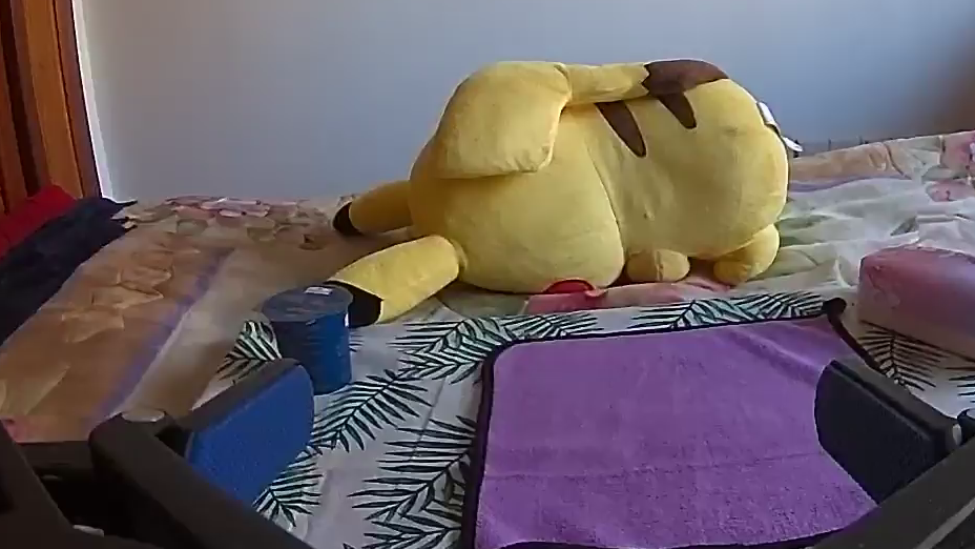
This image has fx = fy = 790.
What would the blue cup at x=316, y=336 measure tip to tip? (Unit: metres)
roughly 0.080m
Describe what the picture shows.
A gripper's two blue-padded jaws frame a bed with patterned covers, holding a large yellow plush toy, a purple cloth, a blue cup-like container and a pink item.
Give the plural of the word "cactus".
Cacti or cactuses
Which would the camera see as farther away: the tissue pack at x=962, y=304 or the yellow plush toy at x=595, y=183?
the yellow plush toy
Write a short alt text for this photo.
A big stuffed toy lies on its side on a bed behind a purple cloth.
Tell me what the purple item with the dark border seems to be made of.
Soft, fuzzy fabric
